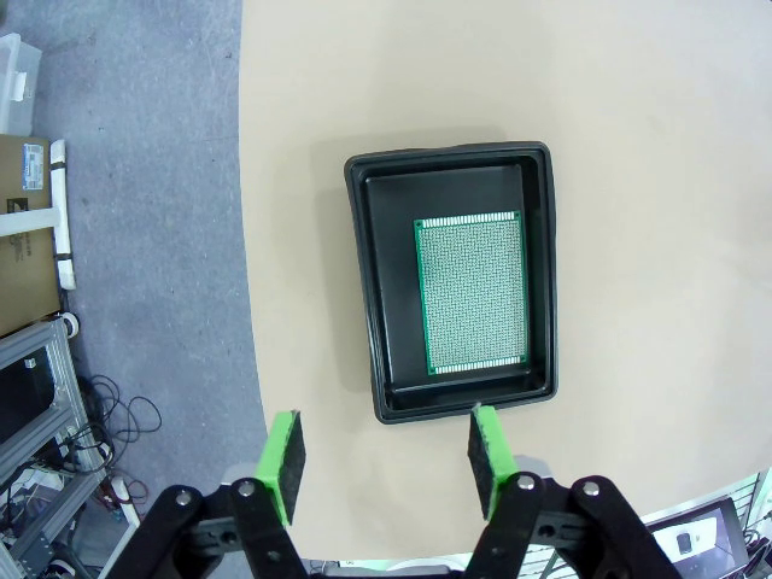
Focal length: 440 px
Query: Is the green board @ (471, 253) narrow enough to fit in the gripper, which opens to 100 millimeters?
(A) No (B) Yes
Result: B
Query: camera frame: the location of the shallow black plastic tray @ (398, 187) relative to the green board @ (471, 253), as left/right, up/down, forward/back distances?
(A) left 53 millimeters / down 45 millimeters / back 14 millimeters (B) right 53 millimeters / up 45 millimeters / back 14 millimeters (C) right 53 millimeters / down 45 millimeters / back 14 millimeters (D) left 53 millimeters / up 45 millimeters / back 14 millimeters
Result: D
